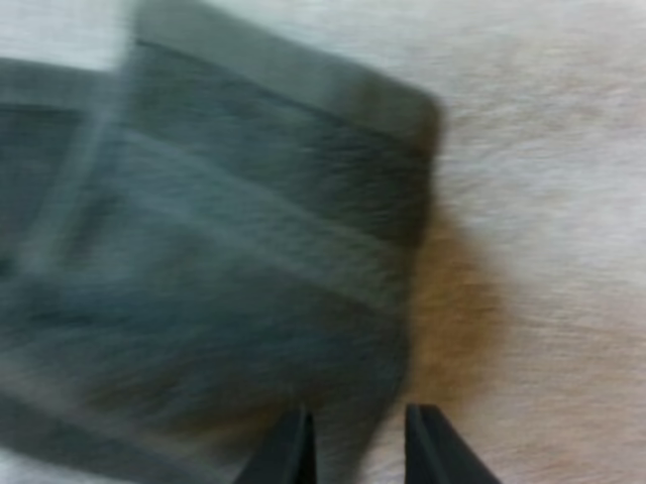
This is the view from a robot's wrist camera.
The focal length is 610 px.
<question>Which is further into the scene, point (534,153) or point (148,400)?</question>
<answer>point (534,153)</answer>
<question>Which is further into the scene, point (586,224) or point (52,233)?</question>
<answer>point (586,224)</answer>
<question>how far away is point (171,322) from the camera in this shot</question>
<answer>~17.0 centimetres</answer>
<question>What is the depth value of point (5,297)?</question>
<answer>~17.2 centimetres</answer>
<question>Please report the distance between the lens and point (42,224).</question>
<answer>~17.3 centimetres</answer>
